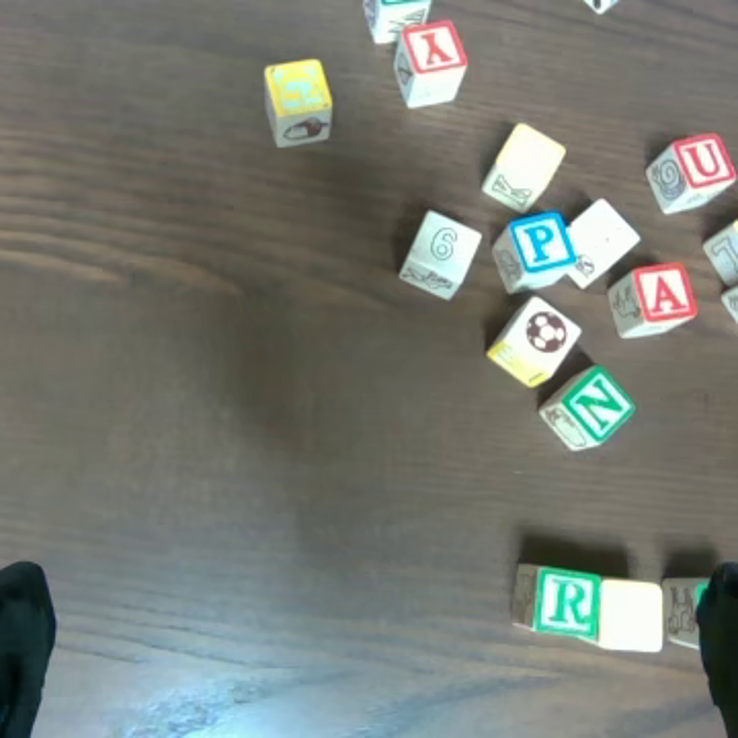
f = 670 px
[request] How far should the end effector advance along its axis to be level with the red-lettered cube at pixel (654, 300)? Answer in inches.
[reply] 9.8 inches.
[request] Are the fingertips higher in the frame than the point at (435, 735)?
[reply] Yes.
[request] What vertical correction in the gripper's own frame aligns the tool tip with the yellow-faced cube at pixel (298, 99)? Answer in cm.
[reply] 4.7 centimetres up.
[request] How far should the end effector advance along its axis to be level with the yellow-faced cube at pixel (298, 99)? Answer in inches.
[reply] 11.6 inches.
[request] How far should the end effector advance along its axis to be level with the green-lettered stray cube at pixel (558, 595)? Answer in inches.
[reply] 6.0 inches.
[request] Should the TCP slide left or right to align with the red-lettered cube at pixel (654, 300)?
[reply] Right.
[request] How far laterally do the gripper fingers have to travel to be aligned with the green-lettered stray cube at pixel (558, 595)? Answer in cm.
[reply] 8.6 centimetres right.
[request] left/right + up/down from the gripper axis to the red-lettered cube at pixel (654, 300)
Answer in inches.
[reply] 5.7 inches right / 1.8 inches down.
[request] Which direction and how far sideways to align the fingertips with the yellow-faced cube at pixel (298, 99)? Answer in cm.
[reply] 3.7 centimetres left.
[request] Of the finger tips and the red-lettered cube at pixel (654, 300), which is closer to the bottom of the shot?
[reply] The finger tips.
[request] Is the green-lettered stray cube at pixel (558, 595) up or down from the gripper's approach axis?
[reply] Down.
